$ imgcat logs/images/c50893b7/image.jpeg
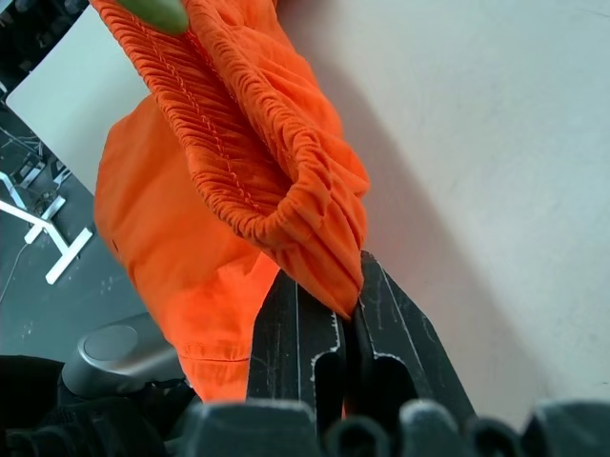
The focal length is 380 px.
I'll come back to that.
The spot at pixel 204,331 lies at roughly 18.0 cm from the camera.
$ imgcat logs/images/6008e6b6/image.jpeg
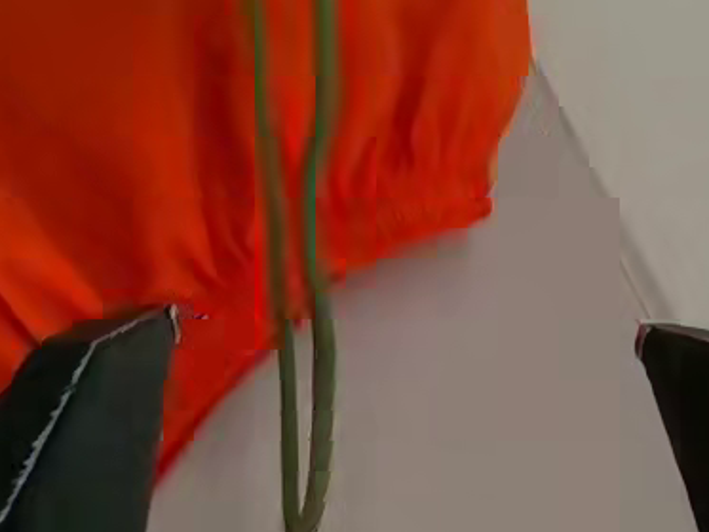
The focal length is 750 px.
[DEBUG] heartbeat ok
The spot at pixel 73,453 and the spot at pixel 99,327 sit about 2.1 cm from each other.
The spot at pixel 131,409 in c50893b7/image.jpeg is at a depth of 37.2 cm.
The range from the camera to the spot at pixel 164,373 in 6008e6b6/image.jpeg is 9.9 cm.
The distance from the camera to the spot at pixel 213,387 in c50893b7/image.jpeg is 16.5 cm.
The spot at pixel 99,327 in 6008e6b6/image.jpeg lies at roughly 8.5 cm from the camera.
